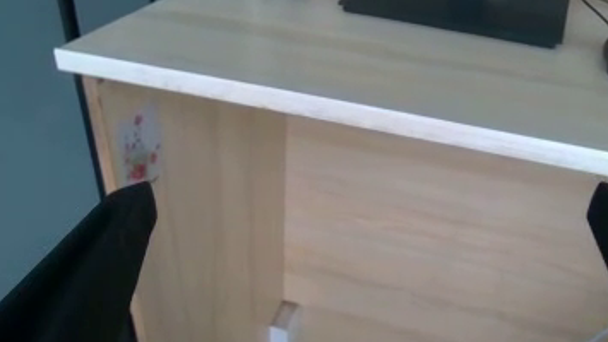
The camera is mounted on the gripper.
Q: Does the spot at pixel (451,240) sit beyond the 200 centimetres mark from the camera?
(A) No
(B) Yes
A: (A) No
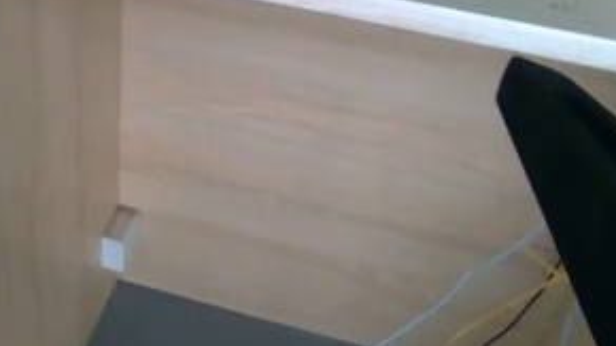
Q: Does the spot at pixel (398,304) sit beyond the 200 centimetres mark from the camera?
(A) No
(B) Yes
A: (A) No
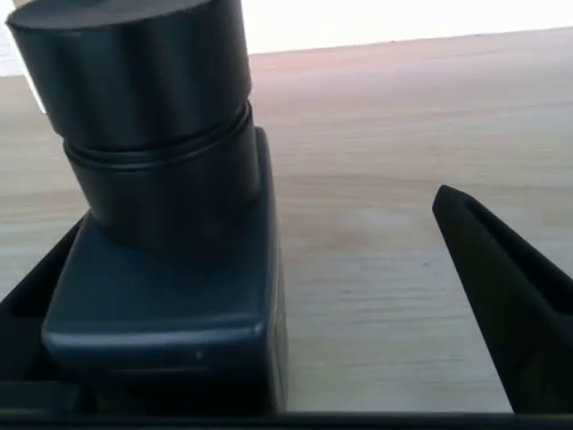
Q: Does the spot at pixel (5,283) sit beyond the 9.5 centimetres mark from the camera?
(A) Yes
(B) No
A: (A) Yes
